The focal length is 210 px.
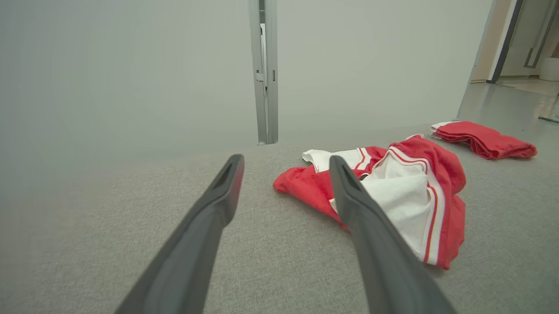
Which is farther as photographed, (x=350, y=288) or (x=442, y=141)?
(x=442, y=141)

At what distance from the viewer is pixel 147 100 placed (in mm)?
664

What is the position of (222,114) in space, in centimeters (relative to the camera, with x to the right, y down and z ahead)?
(-20.0, -12.3, 74.6)

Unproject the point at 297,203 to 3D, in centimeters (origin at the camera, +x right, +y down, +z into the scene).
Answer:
(2.6, 7.7, 30.4)

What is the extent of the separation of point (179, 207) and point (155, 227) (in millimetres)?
40

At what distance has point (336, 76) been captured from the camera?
2.601 ft

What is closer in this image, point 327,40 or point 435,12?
point 327,40

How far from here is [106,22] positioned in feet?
1.815

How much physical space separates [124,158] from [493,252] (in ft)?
3.019

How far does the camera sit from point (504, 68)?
307.9 centimetres

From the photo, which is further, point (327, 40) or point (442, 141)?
point (327, 40)

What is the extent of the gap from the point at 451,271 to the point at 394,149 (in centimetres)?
14.5

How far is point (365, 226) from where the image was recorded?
0.229 feet

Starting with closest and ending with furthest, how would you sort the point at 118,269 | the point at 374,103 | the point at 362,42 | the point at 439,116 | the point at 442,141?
the point at 118,269 < the point at 442,141 < the point at 362,42 < the point at 374,103 < the point at 439,116

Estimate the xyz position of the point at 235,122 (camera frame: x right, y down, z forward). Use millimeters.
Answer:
(-159, -98, 769)

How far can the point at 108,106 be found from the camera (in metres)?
0.639

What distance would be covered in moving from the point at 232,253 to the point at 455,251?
246 millimetres

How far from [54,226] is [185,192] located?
0.177 metres

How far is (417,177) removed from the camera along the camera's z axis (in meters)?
0.229

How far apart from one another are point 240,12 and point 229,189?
2.299 ft

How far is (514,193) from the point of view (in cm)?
32.7

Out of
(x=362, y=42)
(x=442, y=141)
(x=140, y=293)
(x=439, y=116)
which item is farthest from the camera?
(x=439, y=116)

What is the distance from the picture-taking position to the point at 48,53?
21.37 inches
